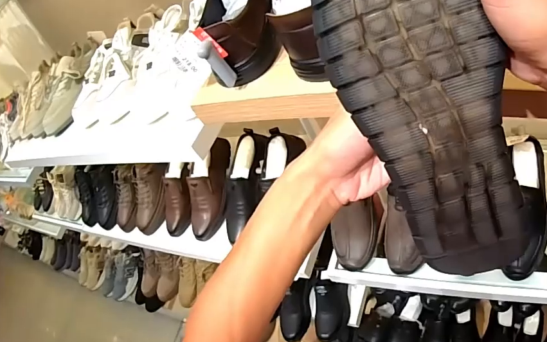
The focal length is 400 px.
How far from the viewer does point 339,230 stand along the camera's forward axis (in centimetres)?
77.7

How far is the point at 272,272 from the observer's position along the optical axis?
314 millimetres

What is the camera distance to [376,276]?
2.430 feet

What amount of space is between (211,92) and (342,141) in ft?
0.819

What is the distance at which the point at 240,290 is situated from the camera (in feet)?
1.042

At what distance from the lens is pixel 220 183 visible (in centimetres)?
103.4

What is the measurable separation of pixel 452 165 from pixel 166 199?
99.8 cm

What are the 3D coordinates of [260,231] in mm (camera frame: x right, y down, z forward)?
(-11, 47, 312)

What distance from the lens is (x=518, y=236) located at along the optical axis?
0.224 m

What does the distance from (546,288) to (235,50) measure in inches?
24.64

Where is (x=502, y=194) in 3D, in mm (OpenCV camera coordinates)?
(137, 13, 210)

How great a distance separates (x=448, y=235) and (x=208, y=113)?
329 mm

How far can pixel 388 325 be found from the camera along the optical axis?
116.0 cm

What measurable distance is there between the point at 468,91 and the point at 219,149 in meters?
0.901

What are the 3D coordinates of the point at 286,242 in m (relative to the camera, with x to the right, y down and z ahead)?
(0.010, 0.056, 0.308)

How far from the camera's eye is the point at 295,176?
295 mm

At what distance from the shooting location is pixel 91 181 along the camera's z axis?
49.50 inches
